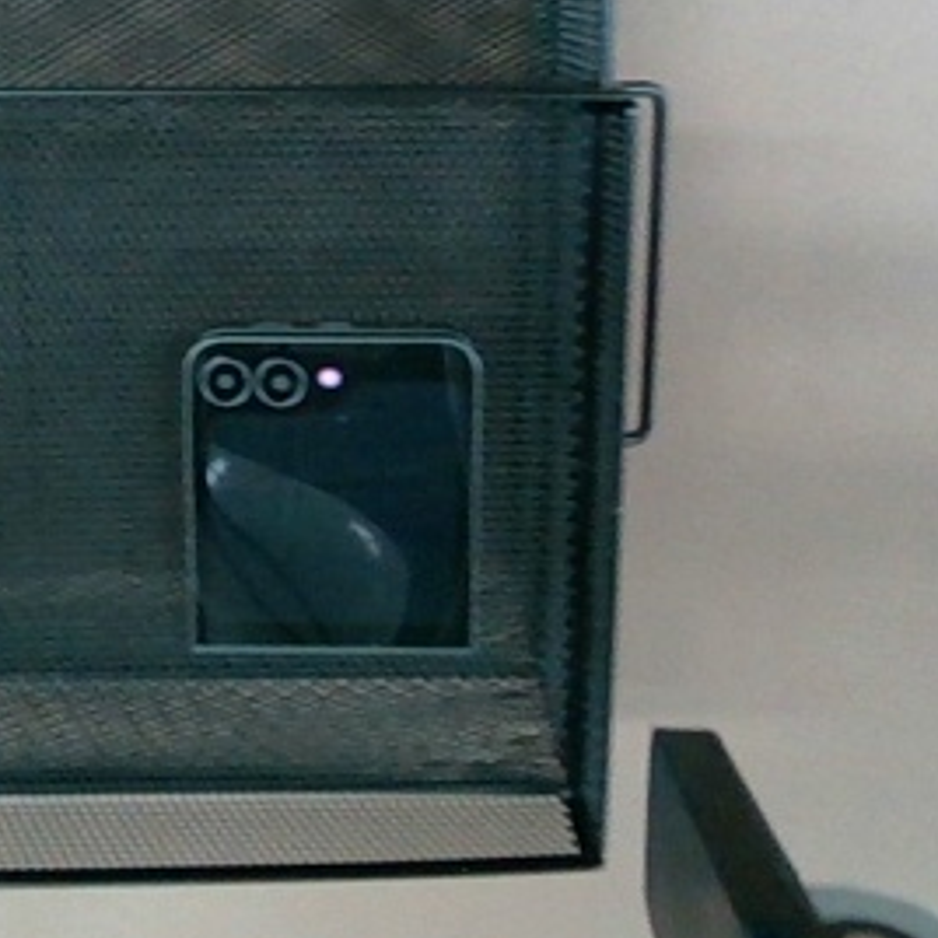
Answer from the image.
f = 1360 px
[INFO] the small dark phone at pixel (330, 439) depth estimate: 328 mm.
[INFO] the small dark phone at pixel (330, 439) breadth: 71 mm.
